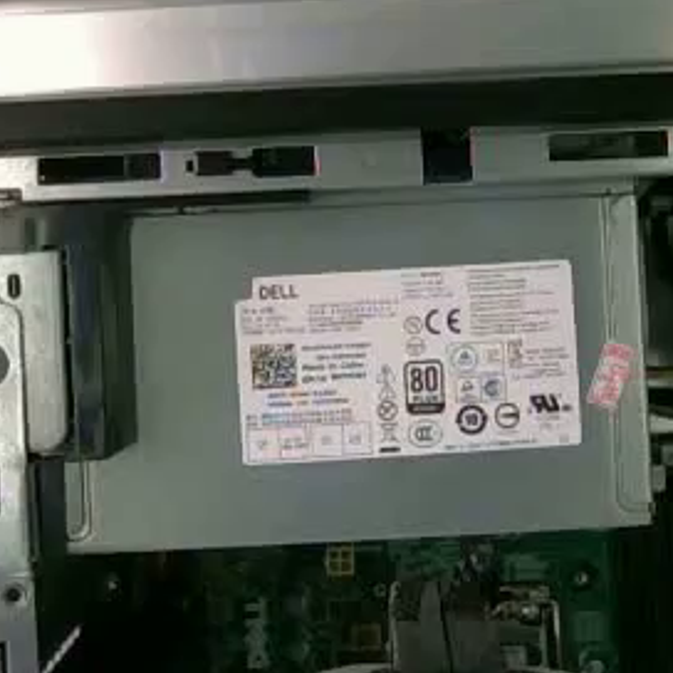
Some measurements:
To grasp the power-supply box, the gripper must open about 10.6 centimetres.
